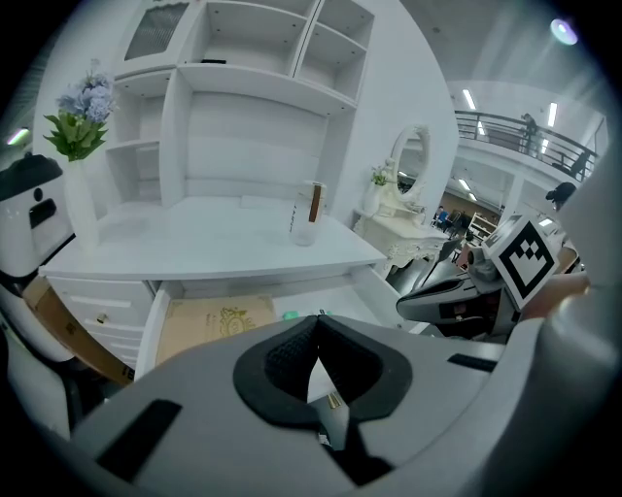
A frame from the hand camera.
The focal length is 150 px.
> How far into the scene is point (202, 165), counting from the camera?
54.5 cm
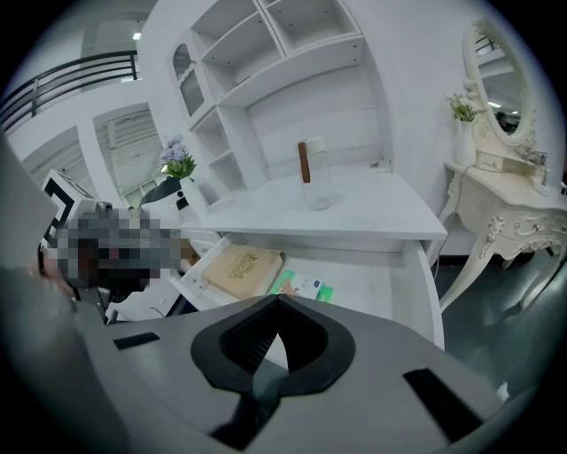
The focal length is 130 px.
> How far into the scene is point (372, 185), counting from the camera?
35.9 cm
